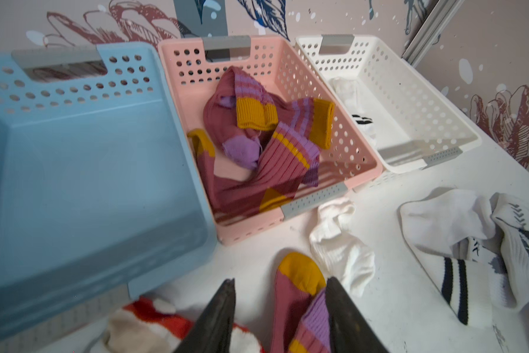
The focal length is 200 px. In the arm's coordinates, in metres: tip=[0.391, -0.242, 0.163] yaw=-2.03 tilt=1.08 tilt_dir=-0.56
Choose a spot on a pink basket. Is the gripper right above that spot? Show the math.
Pink basket: at (314, 197)
Spot straight below the gripper: (251, 306)
Error right in the picture ≈ 0.052 m
Error up in the picture ≈ 0.086 m
Picture right, in the arm's axes = (cos(yaw), sin(yaw)) = (cos(-2.03), sin(-2.03)) = (-0.443, -0.896)
Picture up, in the arm's axes = (-sin(yaw), cos(yaw)) = (0.896, -0.443)
Move = error right * picture right + error up * picture up = 0.052 * (-0.443, -0.896) + 0.086 * (0.896, -0.443) = (0.054, -0.085) m
Target = tip + move = (0.391, -0.242) + (0.054, -0.085) = (0.445, -0.327) m
Distance to move = sqrt(0.054^2 + (-0.085)^2) = 0.101 m
Lined up (within 0.02 m)? 0.101 >= 0.02, so no
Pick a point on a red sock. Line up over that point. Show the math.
Red sock: at (176, 323)
Spot straight below the gripper: (251, 306)
Error right in the picture ≈ -0.071 m
Error up in the picture ≈ -0.014 m
Picture right, in the arm's axes = (cos(yaw), sin(yaw)) = (cos(-2.03), sin(-2.03)) = (-0.443, -0.896)
Picture up, in the arm's axes = (-sin(yaw), cos(yaw)) = (0.896, -0.443)
Move = error right * picture right + error up * picture up = -0.071 * (-0.443, -0.896) + (-0.014) * (0.896, -0.443) = (0.019, 0.070) m
Target = tip + move = (0.391, -0.242) + (0.019, 0.070) = (0.410, -0.172) m
Distance to move = sqrt(0.019^2 + 0.070^2) = 0.073 m
Already lined up (within 0.02 m)? 0.073 >= 0.02, so no
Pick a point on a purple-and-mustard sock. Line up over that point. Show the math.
Purple-and-mustard sock: at (298, 310)
Spot straight below the gripper: (251, 306)
Error right in the picture ≈ 0.048 m
Error up in the picture ≈ -0.004 m
Picture right, in the arm's axes = (cos(yaw), sin(yaw)) = (cos(-2.03), sin(-2.03)) = (-0.443, -0.896)
Picture up, in the arm's axes = (-sin(yaw), cos(yaw)) = (0.896, -0.443)
Move = error right * picture right + error up * picture up = 0.048 * (-0.443, -0.896) + (-0.004) * (0.896, -0.443) = (-0.025, -0.041) m
Target = tip + move = (0.391, -0.242) + (-0.025, -0.041) = (0.366, -0.283) m
Distance to move = sqrt((-0.025)^2 + (-0.041)^2) = 0.048 m
Already lined up (within 0.02 m)? 0.048 >= 0.02, so no
